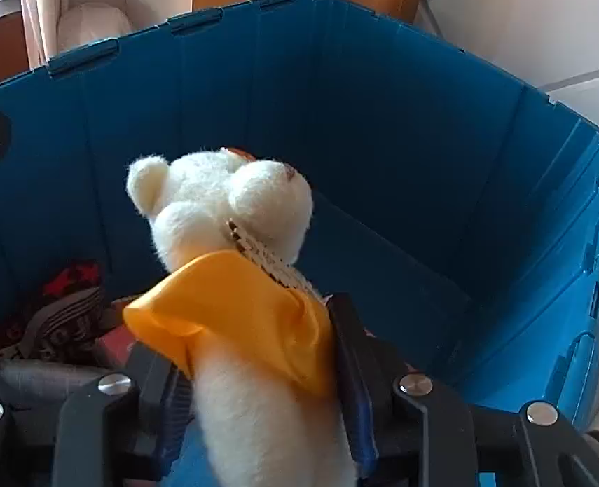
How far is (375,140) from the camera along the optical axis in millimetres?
541

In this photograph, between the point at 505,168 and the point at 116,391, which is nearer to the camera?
the point at 116,391

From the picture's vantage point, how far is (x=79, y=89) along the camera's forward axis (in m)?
0.286

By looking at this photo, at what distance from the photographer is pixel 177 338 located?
92mm

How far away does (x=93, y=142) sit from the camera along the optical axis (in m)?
0.323

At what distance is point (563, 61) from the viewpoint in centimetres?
50.1

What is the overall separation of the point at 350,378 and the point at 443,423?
0.077 feet

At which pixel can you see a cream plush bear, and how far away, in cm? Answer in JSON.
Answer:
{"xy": [254, 279], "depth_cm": 9.7}

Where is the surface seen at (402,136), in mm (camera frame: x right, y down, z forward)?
(130, -131, 515)

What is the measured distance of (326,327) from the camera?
4.12 inches

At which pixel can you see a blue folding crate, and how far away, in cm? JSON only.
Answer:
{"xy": [402, 111], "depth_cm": 49.7}

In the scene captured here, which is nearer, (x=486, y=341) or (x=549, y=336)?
(x=549, y=336)

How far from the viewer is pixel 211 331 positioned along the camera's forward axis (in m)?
0.090

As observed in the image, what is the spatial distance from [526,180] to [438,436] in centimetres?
46.0

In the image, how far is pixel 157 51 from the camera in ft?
1.071

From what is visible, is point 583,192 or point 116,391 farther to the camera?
point 583,192

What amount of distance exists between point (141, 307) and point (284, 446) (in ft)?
0.146

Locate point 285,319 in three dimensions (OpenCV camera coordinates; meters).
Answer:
(-0.003, 0.018, 0.099)

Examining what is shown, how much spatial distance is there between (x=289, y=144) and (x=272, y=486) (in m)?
0.520
